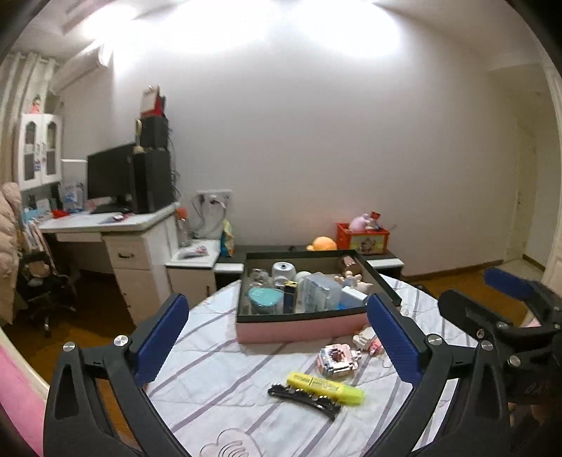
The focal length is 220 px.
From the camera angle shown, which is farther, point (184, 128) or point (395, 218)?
point (395, 218)

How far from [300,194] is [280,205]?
15.4cm

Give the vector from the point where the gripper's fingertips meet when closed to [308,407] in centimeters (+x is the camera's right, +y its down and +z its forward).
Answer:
(3.9, 17.8, 6.6)

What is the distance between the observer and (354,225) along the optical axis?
4.454 ft

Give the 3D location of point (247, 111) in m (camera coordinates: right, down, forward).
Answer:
(-0.188, -0.786, 1.261)

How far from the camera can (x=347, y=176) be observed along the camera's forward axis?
1412mm

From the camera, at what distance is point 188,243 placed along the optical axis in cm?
138.3

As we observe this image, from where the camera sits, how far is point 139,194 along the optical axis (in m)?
1.06

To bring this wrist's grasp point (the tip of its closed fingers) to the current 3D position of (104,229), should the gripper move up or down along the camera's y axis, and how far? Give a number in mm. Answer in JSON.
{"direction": "up", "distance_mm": 47}

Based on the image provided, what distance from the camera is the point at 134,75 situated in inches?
43.09

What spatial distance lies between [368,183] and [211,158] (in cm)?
110.6

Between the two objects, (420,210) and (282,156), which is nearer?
(282,156)

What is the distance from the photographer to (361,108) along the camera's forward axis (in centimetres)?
126.6

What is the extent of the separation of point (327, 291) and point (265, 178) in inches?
46.77

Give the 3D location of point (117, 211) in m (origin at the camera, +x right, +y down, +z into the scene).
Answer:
(-1.057, -0.132, 1.153)

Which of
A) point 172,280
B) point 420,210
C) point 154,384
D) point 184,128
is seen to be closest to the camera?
point 154,384

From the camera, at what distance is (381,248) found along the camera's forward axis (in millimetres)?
1341

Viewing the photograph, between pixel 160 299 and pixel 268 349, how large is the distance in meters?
1.01

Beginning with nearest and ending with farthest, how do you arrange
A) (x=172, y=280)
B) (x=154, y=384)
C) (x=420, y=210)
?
(x=154, y=384) → (x=172, y=280) → (x=420, y=210)

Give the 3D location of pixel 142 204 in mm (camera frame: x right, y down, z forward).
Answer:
(-776, -160, 1079)

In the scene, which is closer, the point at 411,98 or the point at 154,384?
the point at 154,384

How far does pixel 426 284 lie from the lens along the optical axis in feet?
5.31

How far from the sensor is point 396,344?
7.2 centimetres

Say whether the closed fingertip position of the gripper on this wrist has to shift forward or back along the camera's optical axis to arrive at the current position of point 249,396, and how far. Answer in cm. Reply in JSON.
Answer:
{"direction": "forward", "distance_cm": 8.3}

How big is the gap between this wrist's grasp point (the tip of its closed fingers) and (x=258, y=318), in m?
0.19

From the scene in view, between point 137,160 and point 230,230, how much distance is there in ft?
2.41

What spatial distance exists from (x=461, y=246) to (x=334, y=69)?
204.5 cm
